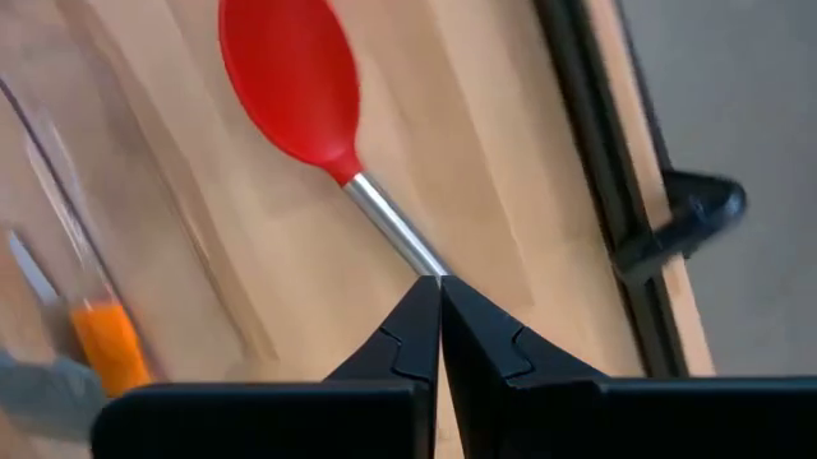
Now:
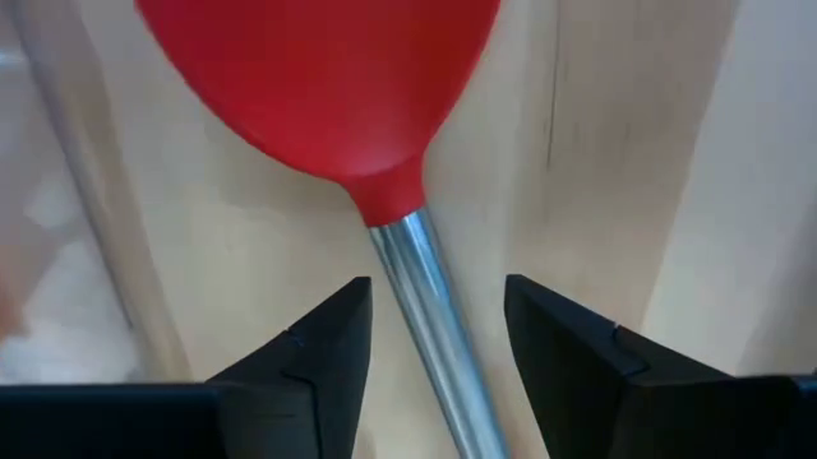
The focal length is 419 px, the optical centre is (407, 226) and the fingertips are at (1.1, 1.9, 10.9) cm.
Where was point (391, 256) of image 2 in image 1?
[358, 198]
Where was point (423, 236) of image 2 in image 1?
[370, 186]
